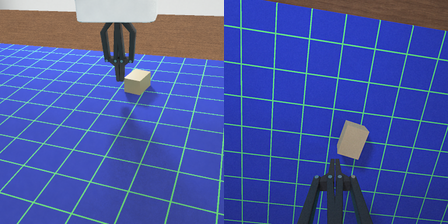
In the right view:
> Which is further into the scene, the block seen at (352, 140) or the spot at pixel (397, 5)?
spot at pixel (397, 5)
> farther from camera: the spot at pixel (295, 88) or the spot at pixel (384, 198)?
spot at pixel (384, 198)
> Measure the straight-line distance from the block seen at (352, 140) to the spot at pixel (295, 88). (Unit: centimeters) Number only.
11.6
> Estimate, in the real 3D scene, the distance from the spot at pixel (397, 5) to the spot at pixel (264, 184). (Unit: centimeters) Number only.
144.2
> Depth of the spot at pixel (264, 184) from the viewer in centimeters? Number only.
21.2
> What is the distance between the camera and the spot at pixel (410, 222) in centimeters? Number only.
23.1
